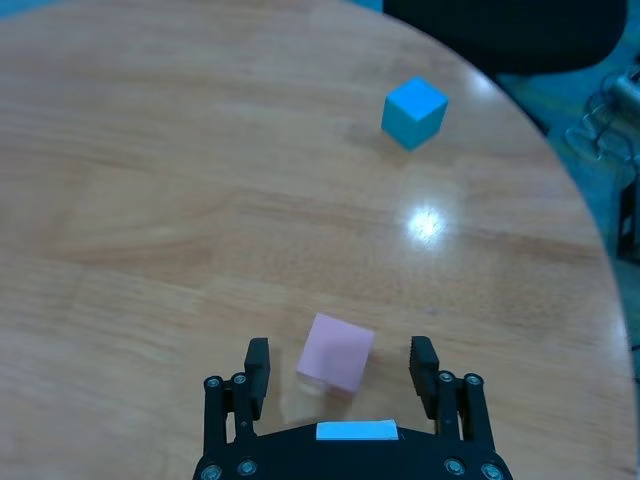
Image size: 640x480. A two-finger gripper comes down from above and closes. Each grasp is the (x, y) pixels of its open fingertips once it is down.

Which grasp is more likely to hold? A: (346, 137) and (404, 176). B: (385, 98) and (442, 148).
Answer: B

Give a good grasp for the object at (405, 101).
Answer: [[381, 107], [438, 143]]

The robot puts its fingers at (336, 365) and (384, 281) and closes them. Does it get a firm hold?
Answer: No

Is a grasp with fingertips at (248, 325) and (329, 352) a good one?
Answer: No

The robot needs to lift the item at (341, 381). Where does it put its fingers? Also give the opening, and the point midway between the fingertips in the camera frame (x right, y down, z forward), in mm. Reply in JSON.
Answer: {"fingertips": [[289, 343], [383, 378]], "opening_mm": 52, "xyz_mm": [10, 61, 204]}

